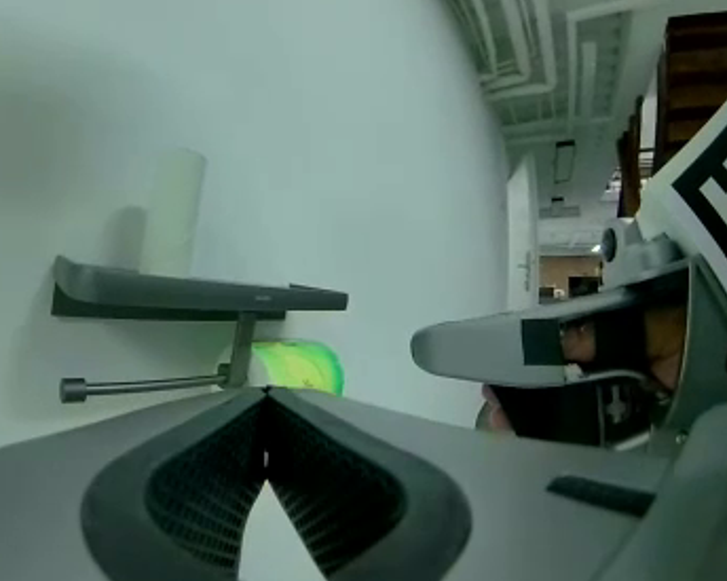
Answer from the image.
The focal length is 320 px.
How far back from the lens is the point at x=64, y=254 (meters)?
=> ~0.175 meters.
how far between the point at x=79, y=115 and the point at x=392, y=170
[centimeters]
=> ~60.1 centimeters.
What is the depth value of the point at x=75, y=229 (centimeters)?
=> ~17.9 centimeters.
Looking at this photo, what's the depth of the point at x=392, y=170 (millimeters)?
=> ~672 millimeters.
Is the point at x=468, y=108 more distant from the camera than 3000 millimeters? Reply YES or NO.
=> NO.
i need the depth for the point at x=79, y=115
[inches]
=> ~6.3 inches.
